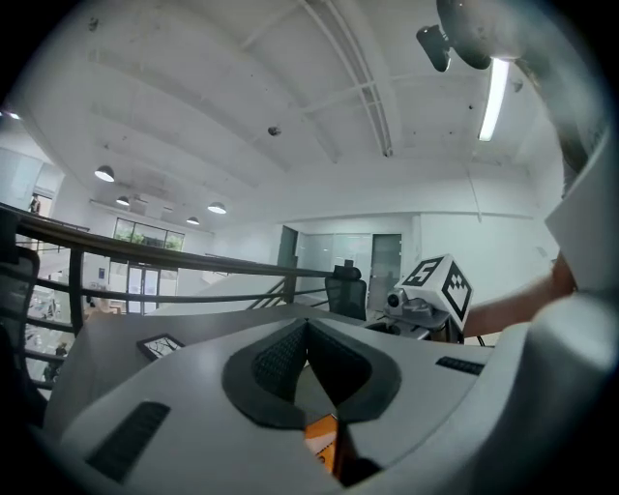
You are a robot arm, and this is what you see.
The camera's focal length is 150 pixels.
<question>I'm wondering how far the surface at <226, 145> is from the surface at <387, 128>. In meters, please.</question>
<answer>3.394 m</answer>
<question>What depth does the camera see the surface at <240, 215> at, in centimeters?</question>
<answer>483.8 cm</answer>
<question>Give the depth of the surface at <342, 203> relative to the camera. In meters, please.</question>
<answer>2.899 m</answer>
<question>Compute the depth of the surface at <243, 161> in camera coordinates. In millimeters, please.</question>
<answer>3362 mm</answer>
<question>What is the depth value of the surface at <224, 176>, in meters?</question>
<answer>3.760 m</answer>
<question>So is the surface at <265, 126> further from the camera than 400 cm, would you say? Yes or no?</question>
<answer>No</answer>
